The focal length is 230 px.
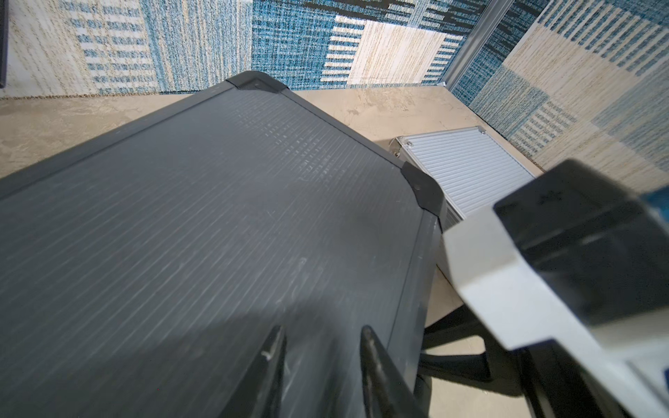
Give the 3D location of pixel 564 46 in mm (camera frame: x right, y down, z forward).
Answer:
(501, -306, 486)

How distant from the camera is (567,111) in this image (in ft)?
1.613

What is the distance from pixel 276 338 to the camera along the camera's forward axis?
0.082m

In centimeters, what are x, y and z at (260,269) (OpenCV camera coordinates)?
(-3.3, 3.2, 11.9)

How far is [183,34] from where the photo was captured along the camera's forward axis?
30.1 centimetres

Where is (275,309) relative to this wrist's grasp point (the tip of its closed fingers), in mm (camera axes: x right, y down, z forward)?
(-23, -4, 14)

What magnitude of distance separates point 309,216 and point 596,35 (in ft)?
2.219

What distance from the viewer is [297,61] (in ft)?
1.335

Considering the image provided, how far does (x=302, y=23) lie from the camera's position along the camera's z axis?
1.205 ft

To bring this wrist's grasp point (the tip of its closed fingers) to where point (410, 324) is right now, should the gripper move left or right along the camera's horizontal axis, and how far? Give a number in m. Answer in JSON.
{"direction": "right", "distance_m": 0.046}

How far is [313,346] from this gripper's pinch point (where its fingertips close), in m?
0.014

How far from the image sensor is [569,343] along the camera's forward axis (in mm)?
63

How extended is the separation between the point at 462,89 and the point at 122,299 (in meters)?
0.807

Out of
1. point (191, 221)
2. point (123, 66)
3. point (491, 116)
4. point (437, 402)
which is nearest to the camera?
point (191, 221)

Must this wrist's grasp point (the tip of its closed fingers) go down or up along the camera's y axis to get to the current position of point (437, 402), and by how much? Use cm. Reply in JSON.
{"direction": "down", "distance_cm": 10.0}

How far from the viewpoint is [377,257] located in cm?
14.6

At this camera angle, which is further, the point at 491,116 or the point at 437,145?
the point at 491,116

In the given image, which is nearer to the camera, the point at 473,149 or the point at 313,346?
the point at 313,346

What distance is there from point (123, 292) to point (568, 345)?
15.7 cm

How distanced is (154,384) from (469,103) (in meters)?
0.789

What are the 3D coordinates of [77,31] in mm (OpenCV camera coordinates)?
(-266, -173, 251)

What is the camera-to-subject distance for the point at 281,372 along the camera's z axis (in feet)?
0.227

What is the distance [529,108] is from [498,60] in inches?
5.40

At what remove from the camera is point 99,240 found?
4.31 inches

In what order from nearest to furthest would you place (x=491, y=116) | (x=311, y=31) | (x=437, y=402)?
1. (x=437, y=402)
2. (x=311, y=31)
3. (x=491, y=116)

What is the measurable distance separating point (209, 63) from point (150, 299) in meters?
0.343

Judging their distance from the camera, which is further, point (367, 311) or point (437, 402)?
point (437, 402)
